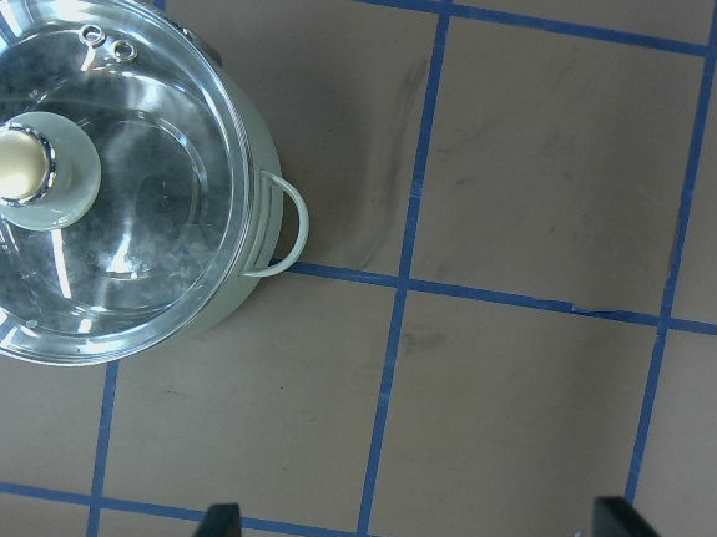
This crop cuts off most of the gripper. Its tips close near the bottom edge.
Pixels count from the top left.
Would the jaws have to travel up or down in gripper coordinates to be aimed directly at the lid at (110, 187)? Up.
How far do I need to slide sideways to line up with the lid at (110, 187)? 0.186 m left.
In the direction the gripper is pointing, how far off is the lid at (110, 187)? 0.238 m.
